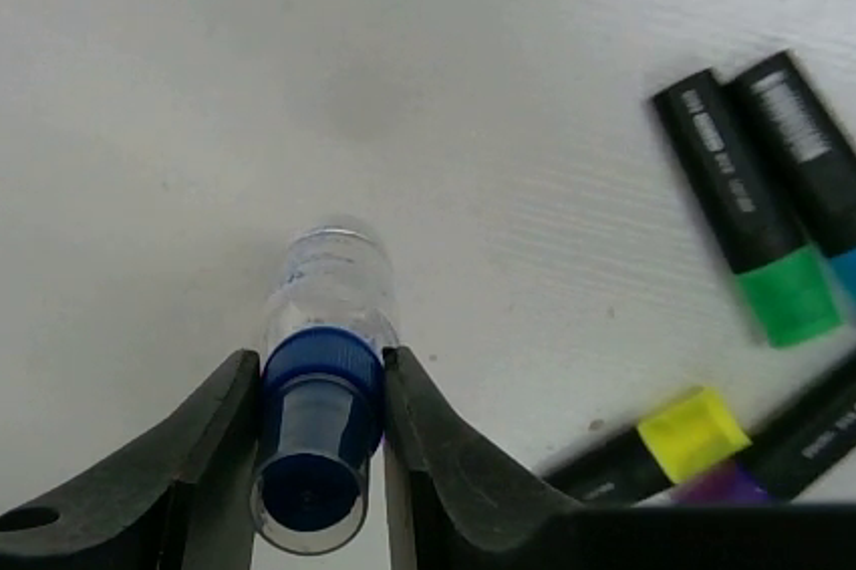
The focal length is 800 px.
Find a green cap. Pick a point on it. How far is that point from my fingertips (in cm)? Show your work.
Where the fingertips would meet: pixel (324, 366), depth ~ 14.9 cm
Green cap: pixel (788, 297), depth ~ 28.3 cm
Ahead = object depth - fingertip depth = 28.3 - 14.9 = 13.4 cm
Right of the fingertips ~ 16.1 cm
Down from the fingertips ~ -0.7 cm
Distance = sqrt(ahead**2 + right**2 + down**2) = sqrt(13.4**2 + 16.1**2 + (-0.7)**2) = 21.0 cm
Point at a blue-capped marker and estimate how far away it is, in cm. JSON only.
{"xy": [846, 216], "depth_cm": 27.4}
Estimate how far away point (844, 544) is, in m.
0.033
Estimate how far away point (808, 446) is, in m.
0.291
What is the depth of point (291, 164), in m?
0.330
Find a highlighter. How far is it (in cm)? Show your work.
Pixel: (772, 258)
Edge pixels: (682, 81), (810, 336)
Span in pixels = sqrt((810 - 682)**2 + (336 - 81)**2) = 285 px
Physical span ~ 10.3 cm
Distance from the camera = focal length * physical span / span in pixels = 800 * 10.3 / 285 = 28.9 cm
